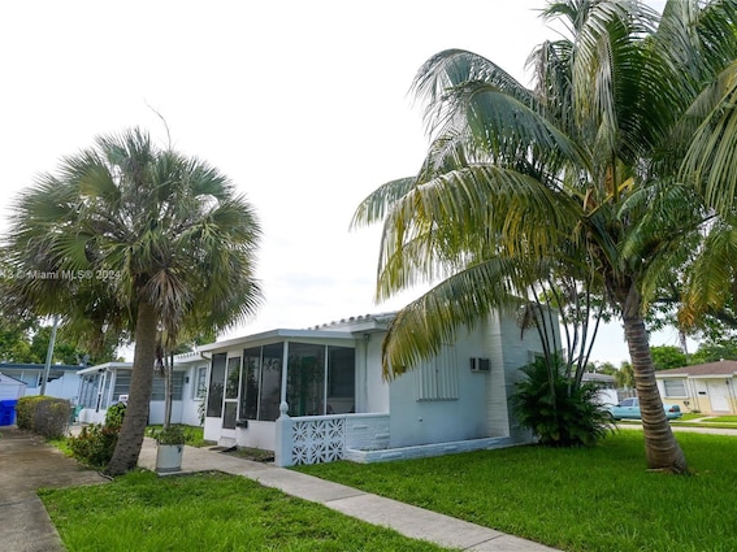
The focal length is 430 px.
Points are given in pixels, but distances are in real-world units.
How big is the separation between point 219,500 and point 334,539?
2.29m

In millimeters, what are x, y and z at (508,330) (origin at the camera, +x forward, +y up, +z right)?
(12372, -1575, 4043)

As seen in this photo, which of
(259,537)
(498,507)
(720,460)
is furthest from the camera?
(720,460)

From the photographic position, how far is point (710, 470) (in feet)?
23.9

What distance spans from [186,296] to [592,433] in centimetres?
956

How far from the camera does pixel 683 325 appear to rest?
892 centimetres

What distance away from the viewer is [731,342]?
1327cm

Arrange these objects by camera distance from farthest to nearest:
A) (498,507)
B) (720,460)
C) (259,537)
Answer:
(720,460), (498,507), (259,537)

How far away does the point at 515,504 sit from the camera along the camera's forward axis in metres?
5.56

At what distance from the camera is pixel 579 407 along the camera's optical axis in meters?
10.3

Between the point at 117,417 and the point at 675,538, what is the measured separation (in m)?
12.2

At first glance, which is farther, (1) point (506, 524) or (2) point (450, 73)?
(2) point (450, 73)

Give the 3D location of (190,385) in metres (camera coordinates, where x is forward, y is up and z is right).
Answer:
(18.30, -4.64, -7.56)

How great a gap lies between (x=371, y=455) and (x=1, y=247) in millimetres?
7734

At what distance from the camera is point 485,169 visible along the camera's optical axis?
18.2 feet

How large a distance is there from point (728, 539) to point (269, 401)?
8630 millimetres

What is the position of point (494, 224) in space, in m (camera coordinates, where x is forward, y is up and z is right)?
(6.05, 0.73, 1.78)

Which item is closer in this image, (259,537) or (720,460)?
(259,537)

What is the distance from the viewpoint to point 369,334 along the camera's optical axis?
10.5 meters

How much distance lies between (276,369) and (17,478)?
16.4 ft

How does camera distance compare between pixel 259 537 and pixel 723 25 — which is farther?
pixel 723 25

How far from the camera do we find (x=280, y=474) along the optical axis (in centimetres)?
772

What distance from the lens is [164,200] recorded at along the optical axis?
823 cm
